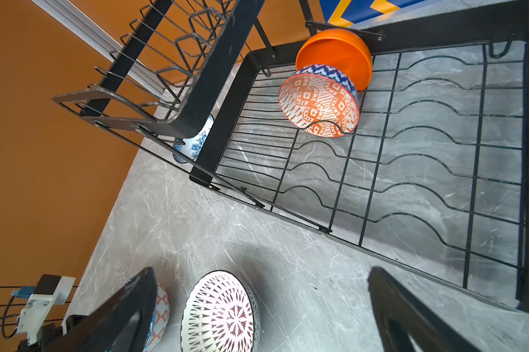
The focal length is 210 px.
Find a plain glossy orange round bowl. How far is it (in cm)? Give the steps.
Location: (335, 47)
Edge pixels: (304, 44), (372, 66)
Apparent span = √((372 - 304)² + (66 - 44)²) = 71 px
Actual span ≈ 9.8 cm
Depth = focal length · actual span / apparent span = 210 · 9.8 / 71 = 29.0 cm
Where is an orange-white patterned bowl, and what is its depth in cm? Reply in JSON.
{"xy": [316, 101], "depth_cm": 34.9}
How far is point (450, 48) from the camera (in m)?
0.295
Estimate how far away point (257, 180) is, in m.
0.387
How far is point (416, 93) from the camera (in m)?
0.303
